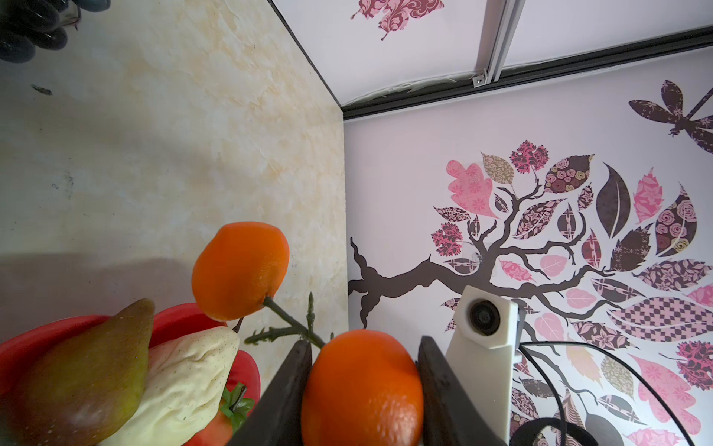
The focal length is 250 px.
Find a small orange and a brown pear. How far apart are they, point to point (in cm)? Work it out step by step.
Small orange: pixel (362, 398), depth ≈ 7.0 cm
Brown pear: pixel (75, 397), depth ≈ 11.7 cm
Offset in the image plane ≈ 13.8 cm
Depth offset = 11.7 - 7.0 = 4.7 cm
Straight-line distance = √(offset in the image plane² + depth offset²) = √(13.8² + 4.7²) = 14.6 cm
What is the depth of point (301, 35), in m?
0.532
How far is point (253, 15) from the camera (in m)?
0.372
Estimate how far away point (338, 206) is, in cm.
66.4
